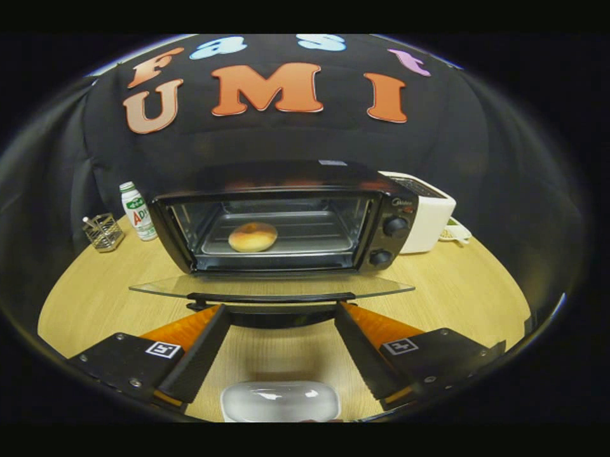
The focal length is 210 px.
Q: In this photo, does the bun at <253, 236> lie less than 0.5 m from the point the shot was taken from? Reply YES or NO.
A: YES.
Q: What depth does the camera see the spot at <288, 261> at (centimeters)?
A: I'd say 32.7 cm.
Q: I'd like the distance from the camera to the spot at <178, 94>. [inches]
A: The camera is 19.2 in from the spot at <178, 94>.
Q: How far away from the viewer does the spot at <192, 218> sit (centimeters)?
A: Roughly 30.1 cm.
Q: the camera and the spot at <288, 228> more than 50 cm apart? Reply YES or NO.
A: NO.
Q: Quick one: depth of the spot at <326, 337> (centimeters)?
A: Estimated at 24.4 cm.
